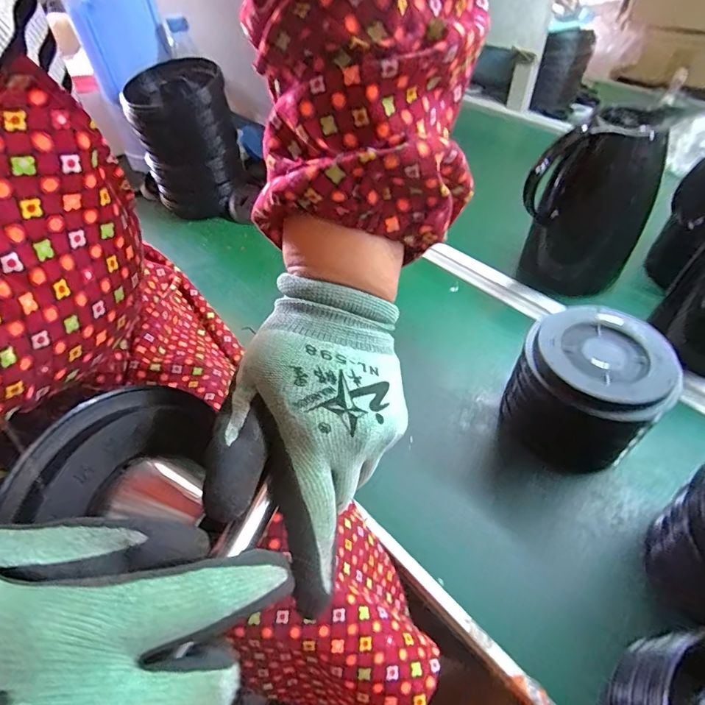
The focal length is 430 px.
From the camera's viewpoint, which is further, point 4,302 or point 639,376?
point 639,376

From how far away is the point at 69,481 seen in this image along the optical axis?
0.178 m

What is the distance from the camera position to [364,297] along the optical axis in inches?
8.56

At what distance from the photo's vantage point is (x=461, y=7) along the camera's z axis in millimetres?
202

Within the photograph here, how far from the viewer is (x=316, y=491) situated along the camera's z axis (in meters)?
0.183

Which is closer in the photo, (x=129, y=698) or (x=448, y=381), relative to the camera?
(x=129, y=698)

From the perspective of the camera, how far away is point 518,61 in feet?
3.034

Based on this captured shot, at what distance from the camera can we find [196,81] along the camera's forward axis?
61.5cm

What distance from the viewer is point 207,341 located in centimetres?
42.8

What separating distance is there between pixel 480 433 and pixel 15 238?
39.5cm

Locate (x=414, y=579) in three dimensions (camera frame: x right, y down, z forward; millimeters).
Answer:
(51, 185, 348)

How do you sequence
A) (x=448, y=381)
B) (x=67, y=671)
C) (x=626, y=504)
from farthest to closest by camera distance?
(x=448, y=381) > (x=626, y=504) > (x=67, y=671)

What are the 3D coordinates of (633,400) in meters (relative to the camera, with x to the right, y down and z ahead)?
(0.218, 0.037, 0.331)

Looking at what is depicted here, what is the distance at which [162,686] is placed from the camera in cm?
12.6

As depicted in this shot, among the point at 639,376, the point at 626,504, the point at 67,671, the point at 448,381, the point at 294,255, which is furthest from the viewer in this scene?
the point at 448,381

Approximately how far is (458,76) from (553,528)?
1.159 ft

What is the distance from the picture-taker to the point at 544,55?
0.910 m

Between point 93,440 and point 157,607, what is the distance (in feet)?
0.289

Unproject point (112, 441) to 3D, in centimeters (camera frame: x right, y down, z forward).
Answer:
(-10.7, 4.0, 19.1)

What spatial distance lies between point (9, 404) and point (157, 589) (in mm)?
107

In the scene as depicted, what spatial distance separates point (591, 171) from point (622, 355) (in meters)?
0.323

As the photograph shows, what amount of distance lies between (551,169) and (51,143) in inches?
18.23

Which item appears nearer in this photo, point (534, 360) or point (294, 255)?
point (294, 255)
